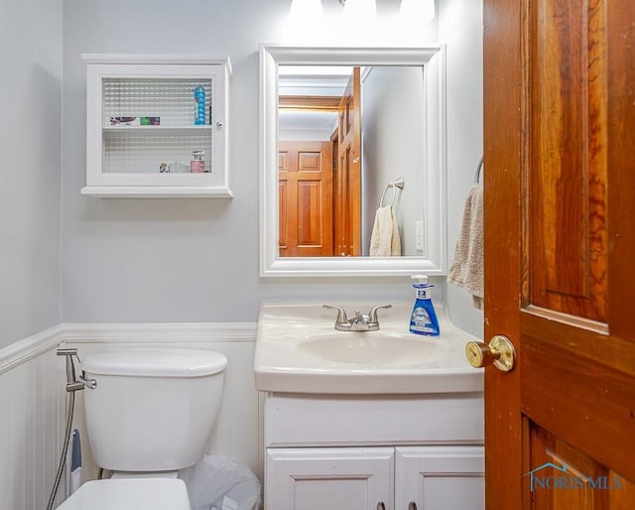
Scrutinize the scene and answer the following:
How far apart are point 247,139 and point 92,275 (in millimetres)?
735

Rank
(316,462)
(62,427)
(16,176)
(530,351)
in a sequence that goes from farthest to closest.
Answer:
(62,427)
(16,176)
(316,462)
(530,351)

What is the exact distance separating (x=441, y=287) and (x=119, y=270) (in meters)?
1.17

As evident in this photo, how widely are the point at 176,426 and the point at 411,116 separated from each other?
51.0 inches

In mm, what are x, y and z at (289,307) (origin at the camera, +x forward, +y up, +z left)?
(1411, -186, 101)

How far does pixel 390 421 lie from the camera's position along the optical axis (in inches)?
36.8

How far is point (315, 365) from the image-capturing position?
0.94m

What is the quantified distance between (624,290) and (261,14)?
1.44 meters

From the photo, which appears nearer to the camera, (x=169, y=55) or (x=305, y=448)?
(x=305, y=448)

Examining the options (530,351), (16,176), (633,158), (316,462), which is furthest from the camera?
(16,176)

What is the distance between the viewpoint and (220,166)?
4.28ft

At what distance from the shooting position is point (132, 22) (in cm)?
140

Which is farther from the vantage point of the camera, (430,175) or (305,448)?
(430,175)

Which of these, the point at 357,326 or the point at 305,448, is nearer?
the point at 305,448

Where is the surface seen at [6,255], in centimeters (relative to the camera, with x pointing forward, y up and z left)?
(111, 0, 87)

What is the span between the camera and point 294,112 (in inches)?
55.6

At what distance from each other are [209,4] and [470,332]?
1446 millimetres

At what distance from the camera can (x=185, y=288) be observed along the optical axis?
1.42 m

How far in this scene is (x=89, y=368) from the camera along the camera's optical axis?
46.5 inches

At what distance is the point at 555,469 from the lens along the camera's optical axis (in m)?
0.55

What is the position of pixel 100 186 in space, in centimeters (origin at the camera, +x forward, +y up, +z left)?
(129, 23, 71)

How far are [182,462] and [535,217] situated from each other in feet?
3.84

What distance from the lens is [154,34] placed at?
1.41 metres
